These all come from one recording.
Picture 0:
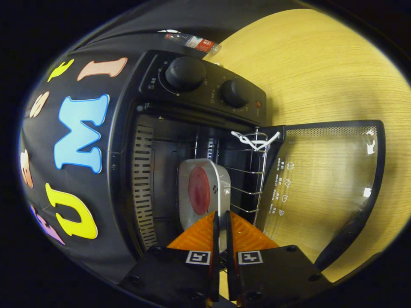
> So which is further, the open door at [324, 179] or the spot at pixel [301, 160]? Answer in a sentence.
In terms of distance to the camera, between the open door at [324, 179] and the spot at pixel [301, 160] the larger belongs to the spot at pixel [301, 160].
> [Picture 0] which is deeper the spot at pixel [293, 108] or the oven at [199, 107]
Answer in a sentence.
In terms of distance to the camera, between the spot at pixel [293, 108] and the oven at [199, 107] the larger belongs to the spot at pixel [293, 108].
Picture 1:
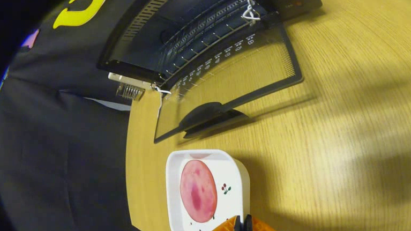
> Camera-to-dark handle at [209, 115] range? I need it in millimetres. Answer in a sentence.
Seen from the camera, the dark handle at [209, 115] lies at a depth of 199mm.
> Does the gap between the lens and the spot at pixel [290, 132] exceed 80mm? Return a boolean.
true
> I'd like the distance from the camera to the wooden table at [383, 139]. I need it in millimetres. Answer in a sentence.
The camera is separated from the wooden table at [383, 139] by 83mm.
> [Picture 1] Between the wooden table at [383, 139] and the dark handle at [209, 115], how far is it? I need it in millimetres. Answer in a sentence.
Measured point to point, the dark handle at [209, 115] and the wooden table at [383, 139] are 181mm apart.
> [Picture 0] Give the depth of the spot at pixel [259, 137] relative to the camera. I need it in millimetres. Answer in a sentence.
The depth of the spot at pixel [259, 137] is 149mm.
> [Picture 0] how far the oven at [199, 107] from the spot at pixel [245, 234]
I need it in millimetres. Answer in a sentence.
The distance from the oven at [199, 107] to the spot at pixel [245, 234] is 137mm.
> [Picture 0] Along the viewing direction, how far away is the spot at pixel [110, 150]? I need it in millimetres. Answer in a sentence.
Relative to the camera, the spot at pixel [110, 150] sits at a depth of 98mm.
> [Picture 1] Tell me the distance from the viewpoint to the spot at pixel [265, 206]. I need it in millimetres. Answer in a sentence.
From where the picture was taken, the spot at pixel [265, 206] is about 146mm away.
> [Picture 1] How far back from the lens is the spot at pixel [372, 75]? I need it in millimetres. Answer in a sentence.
Seen from the camera, the spot at pixel [372, 75] lies at a depth of 105mm.
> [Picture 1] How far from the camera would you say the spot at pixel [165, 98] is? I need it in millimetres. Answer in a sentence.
The camera sees the spot at pixel [165, 98] at a depth of 317mm.
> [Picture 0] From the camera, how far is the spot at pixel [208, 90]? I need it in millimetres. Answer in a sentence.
The camera sees the spot at pixel [208, 90] at a depth of 130mm.
